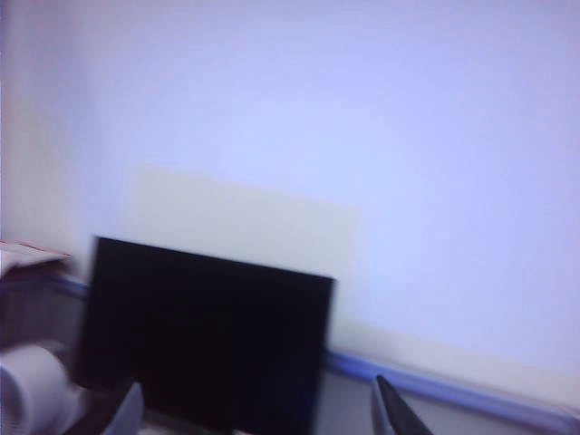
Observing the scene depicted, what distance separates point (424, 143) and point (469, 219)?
16.4cm

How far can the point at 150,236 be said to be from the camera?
1.000 metres

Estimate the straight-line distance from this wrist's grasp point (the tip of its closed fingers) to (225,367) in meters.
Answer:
0.726

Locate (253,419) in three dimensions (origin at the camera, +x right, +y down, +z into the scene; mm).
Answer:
(-75, 365, 744)

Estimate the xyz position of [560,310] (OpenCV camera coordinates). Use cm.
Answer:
(45.1, 16.0, 70.3)

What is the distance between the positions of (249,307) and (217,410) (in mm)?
199

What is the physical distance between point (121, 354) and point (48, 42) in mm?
856

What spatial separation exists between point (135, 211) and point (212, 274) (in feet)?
1.137

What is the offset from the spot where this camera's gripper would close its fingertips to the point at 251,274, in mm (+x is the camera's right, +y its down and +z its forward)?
(-73, 71, 671)

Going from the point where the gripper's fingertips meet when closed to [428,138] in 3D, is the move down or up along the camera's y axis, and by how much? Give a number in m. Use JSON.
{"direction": "up", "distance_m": 0.184}

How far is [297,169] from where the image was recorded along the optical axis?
0.871 metres

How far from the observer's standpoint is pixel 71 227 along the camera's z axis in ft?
3.561

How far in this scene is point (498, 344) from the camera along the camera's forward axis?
0.734 meters

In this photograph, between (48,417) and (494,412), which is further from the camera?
(48,417)

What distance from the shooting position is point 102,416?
3.36 inches

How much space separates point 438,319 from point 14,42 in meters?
1.309

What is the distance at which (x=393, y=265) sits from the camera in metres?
0.800

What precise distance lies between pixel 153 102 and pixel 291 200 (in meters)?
0.430

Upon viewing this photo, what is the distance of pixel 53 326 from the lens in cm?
106.8

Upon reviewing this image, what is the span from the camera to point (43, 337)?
1067 mm

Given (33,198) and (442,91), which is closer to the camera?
(442,91)

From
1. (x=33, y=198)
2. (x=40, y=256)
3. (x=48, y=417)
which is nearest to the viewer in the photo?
(x=48, y=417)

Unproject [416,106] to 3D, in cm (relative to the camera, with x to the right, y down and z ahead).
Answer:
(23.1, -20.9, 78.7)

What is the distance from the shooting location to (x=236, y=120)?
92.3 cm

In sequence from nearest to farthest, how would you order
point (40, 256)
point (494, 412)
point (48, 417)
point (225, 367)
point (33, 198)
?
point (494, 412) → point (225, 367) → point (48, 417) → point (40, 256) → point (33, 198)

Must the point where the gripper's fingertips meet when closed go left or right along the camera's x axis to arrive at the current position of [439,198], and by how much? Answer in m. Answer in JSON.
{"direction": "right", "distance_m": 0.278}
